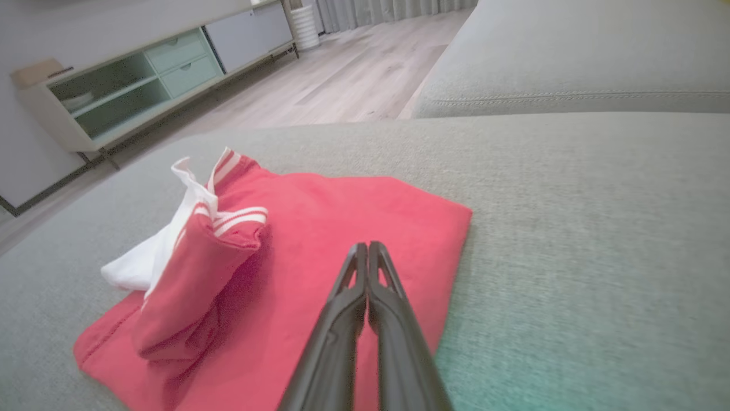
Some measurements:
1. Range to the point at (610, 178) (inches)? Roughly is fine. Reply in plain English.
The point at (610, 178) appears at a camera distance of 7 inches.
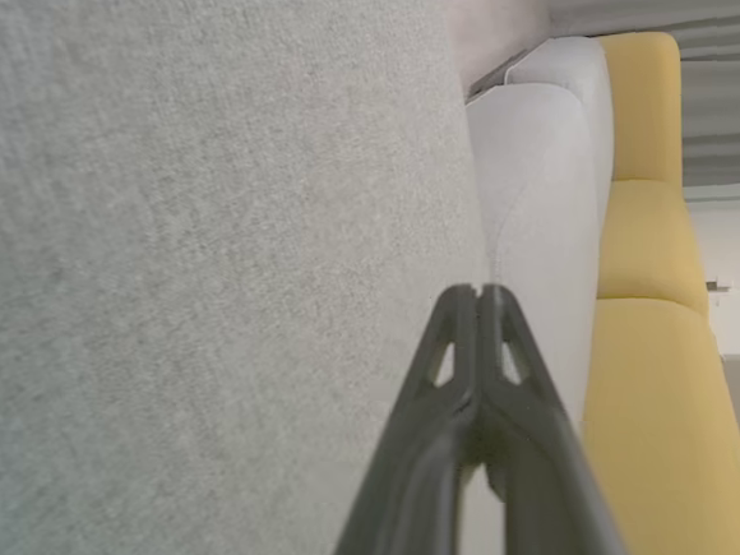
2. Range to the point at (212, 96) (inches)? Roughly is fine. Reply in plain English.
The point at (212, 96) appears at a camera distance of 7 inches.
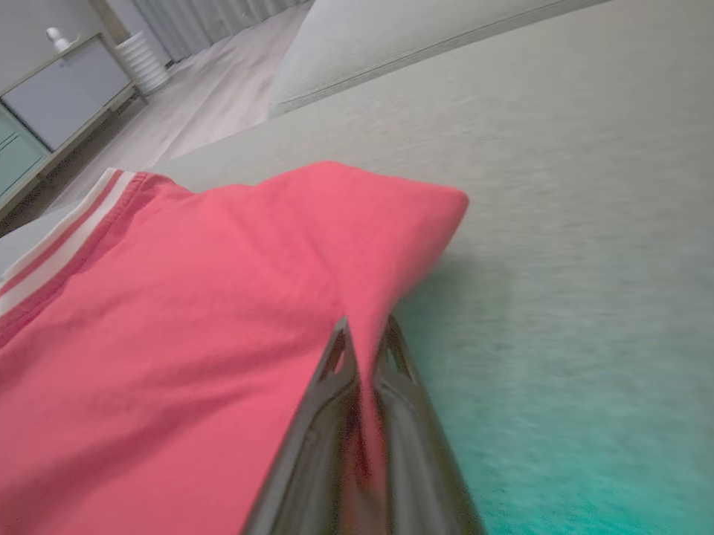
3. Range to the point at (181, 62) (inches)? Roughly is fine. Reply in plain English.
The point at (181, 62) appears at a camera distance of 134 inches.
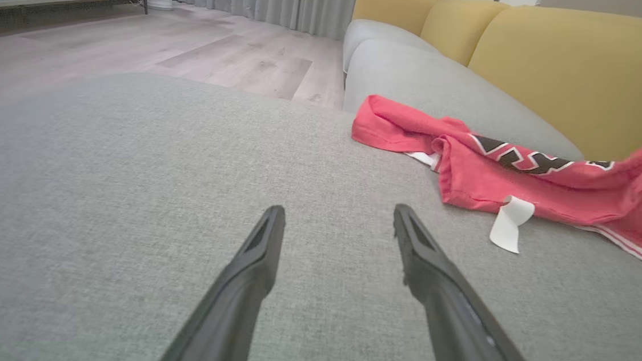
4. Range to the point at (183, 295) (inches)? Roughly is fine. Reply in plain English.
The point at (183, 295) appears at a camera distance of 6 inches.
